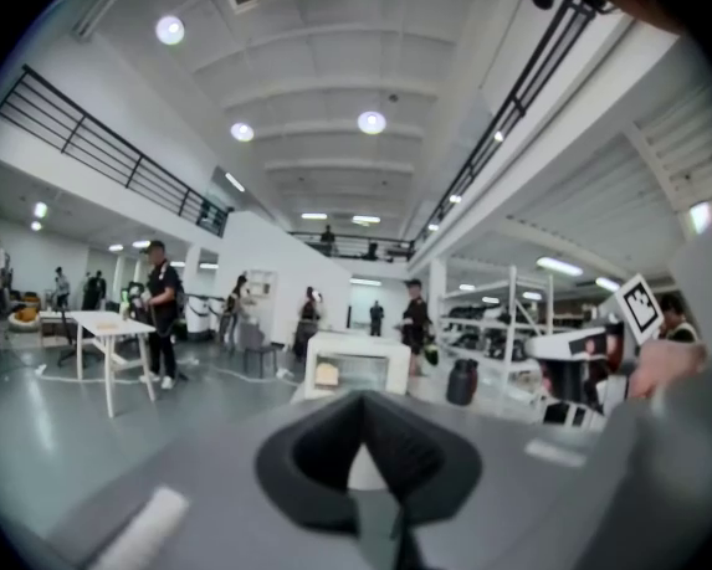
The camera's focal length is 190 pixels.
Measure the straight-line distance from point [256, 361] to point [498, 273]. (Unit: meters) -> 5.771
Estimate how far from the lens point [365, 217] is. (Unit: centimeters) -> 874.1
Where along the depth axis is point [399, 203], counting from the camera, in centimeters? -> 773.8
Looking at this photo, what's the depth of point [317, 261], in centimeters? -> 466.1
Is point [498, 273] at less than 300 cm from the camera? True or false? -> false
